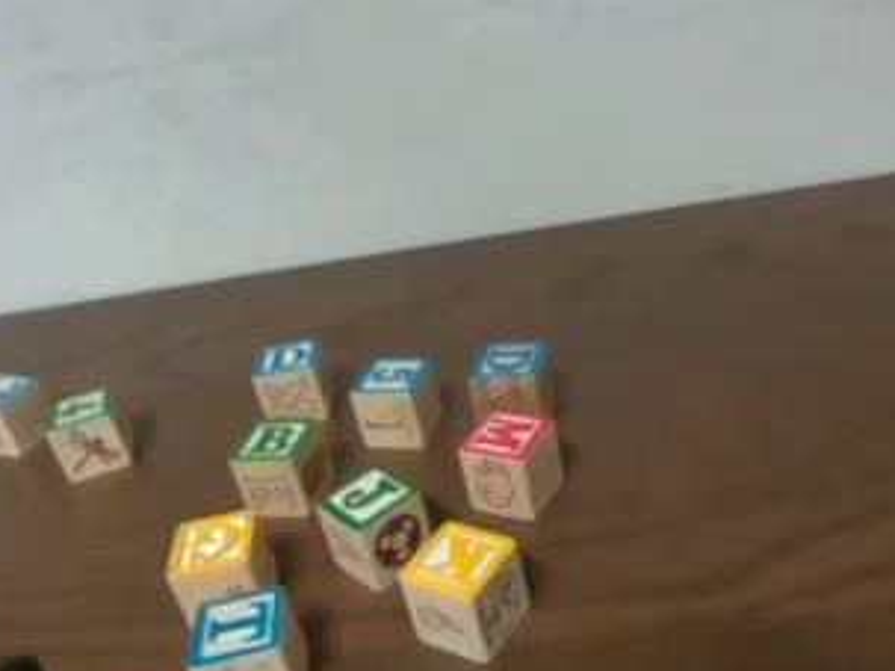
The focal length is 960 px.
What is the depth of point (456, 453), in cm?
42.4
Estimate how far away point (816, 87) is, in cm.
58.0
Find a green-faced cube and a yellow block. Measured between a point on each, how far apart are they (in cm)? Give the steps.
Green-faced cube: at (373, 515), depth: about 34.7 cm
Yellow block: at (453, 566), depth: about 31.6 cm
Difference in the image plane: about 3.3 cm
Depth difference = 34.7 - 31.6 = 3.1 cm
Straight-line distance = sqrt(difference in the image plane^2 + depth difference^2) = sqrt(3.3^2 + 3.1^2) = 4.5 cm
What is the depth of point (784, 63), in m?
0.573
